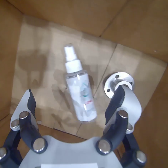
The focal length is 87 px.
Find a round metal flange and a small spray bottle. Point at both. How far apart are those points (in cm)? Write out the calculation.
Round metal flange: at (110, 84), depth ≈ 16.4 cm
Small spray bottle: at (79, 92), depth ≈ 14.3 cm
Gap across the image ≈ 6.1 cm
Depth gap = 16.4 − 14.3 = 2.1 cm
Straight-line distance = √(gap across the image² + depth gap²) = √(6.1² + 2.1²) = 6.5 cm
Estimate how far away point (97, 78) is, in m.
0.17
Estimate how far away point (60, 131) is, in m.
0.21
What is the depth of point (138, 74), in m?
0.16
